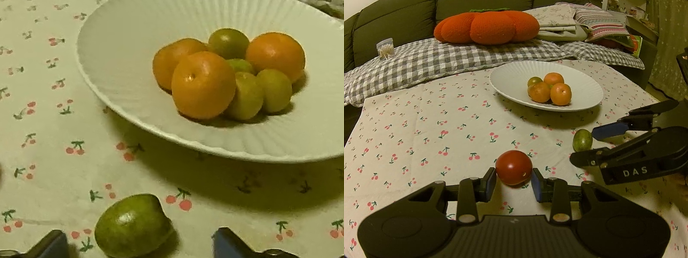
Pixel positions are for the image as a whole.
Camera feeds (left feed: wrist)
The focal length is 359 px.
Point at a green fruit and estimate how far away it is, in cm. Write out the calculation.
Pixel: (133, 226)
Edge pixels: (99, 247), (163, 212)
Size in pixels = √((163 − 99)² + (247 − 212)²) = 73 px
Real size ≈ 3.2 cm
Depth = focal length × real size ÷ size in pixels = 359 × 3.2 ÷ 73 = 15.7 cm
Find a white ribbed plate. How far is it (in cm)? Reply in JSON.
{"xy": [132, 34], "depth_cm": 24.8}
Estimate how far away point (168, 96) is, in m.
0.212
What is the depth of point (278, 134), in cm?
18.2
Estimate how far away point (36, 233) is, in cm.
16.7
